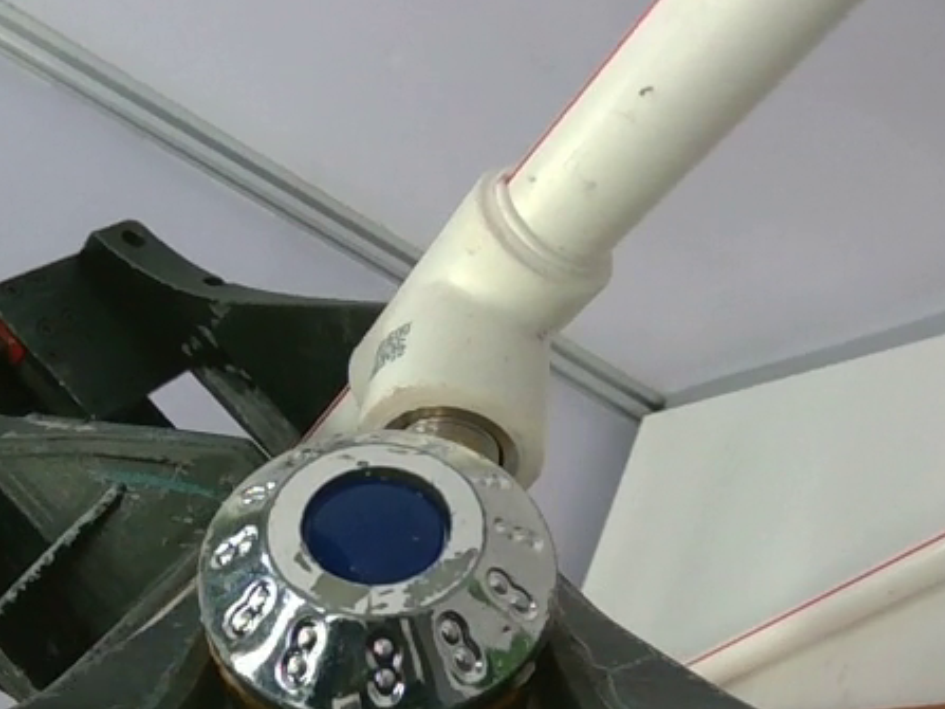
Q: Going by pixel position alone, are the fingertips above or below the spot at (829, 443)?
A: In the photo, the fingertips are below the spot at (829, 443).
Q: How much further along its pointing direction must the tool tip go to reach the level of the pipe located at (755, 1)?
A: Approx. 2.0 inches.
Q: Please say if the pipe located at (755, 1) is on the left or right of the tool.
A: Right, that's it.
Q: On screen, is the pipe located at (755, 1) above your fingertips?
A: Yes.
